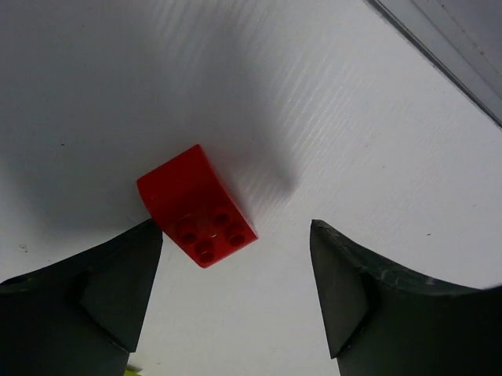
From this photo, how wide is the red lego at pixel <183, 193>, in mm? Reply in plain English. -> The physical width of the red lego at pixel <183, 193> comes out to 32 mm.
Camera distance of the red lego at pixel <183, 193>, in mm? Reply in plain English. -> Looking through the camera, the red lego at pixel <183, 193> is about 127 mm away.
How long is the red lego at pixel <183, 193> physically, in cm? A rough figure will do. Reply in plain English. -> Taking its longest dimension, the red lego at pixel <183, 193> measures about 5 cm.
